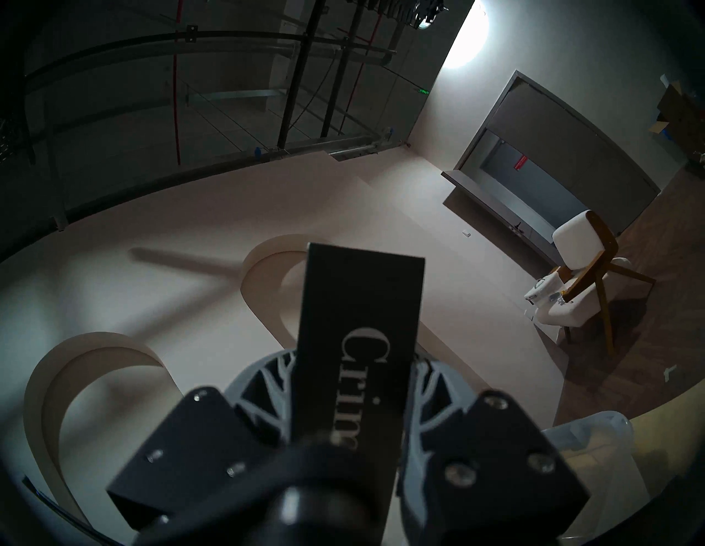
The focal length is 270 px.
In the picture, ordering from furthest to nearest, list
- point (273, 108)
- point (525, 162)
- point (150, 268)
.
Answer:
point (525, 162)
point (273, 108)
point (150, 268)

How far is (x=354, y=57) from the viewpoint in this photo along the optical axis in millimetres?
4322

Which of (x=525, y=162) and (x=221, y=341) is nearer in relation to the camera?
(x=221, y=341)

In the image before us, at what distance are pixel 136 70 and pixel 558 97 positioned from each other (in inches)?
180.23

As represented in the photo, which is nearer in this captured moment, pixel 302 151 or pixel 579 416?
pixel 579 416

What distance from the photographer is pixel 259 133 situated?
3853 millimetres

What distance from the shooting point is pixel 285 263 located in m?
1.936

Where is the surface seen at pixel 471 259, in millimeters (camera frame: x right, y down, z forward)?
(1247, -130, 2672)

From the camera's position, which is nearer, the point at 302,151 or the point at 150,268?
the point at 150,268

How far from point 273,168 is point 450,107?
2643 mm

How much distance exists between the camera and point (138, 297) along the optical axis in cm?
126.1

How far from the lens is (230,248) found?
1636mm

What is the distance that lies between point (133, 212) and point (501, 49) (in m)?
4.051

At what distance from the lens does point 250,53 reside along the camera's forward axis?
3.147m

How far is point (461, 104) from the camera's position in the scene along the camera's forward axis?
3258 mm

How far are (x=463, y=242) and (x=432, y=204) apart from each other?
612mm

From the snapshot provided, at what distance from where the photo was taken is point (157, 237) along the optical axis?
1.515 metres

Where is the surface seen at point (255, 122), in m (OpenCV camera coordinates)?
(-1.450, -2.335, 3.953)

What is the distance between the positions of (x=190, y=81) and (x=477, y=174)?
5034 mm

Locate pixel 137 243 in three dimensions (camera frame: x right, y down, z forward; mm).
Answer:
(-1253, -172, 1445)

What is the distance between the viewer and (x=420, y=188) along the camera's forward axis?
3.294 meters

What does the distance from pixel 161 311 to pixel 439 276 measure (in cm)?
184.1

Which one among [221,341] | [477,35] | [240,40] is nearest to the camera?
[221,341]
